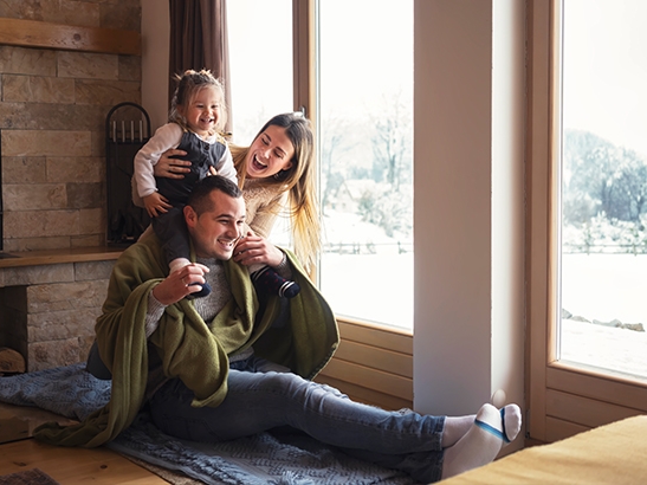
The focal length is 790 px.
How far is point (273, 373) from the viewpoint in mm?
2607

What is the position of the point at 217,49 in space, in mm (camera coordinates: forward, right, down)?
(3905, -524, -952)

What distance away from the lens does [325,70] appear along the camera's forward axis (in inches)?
145

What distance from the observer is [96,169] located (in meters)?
4.78

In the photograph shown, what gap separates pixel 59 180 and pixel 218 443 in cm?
254

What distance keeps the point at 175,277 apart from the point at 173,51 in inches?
84.5

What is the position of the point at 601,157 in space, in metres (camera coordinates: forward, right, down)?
(2.59, 0.91, -0.28)

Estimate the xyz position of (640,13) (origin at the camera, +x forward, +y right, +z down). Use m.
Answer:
(2.45, 0.98, -0.71)

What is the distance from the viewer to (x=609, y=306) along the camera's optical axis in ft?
8.52

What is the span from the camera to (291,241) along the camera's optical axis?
3697 millimetres

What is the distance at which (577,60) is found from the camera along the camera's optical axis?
263 cm

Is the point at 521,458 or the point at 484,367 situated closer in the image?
the point at 521,458

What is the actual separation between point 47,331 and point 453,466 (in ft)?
8.42

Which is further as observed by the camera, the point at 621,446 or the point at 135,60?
the point at 135,60

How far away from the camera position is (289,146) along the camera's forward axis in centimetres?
301

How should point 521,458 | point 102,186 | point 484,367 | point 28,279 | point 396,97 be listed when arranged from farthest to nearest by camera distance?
1. point 102,186
2. point 28,279
3. point 396,97
4. point 484,367
5. point 521,458

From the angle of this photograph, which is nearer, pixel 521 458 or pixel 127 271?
pixel 521 458

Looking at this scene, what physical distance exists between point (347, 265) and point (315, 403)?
1277 millimetres

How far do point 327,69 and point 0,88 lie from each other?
197 centimetres

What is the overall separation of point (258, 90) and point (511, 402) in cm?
214

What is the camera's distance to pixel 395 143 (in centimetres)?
335

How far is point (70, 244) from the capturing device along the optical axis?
4.72 meters

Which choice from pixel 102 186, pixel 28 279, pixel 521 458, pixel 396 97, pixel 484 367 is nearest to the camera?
pixel 521 458
